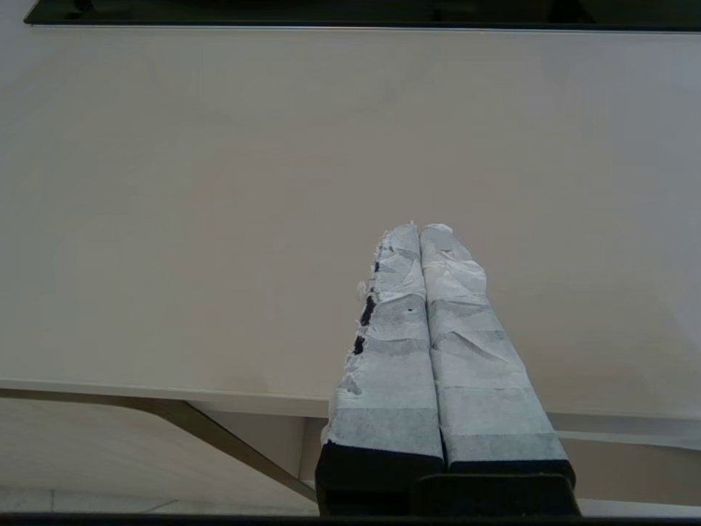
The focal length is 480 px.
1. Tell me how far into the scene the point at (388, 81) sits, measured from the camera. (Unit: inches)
Maybe 13in.
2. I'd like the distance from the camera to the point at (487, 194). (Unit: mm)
I'd estimate 297mm.
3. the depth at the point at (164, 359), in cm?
The camera is 26cm from the point at (164, 359).
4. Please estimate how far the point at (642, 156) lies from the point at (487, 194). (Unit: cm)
Just about 11cm.
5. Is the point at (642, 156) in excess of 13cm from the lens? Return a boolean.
true
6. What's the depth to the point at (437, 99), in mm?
Its depth is about 333mm.
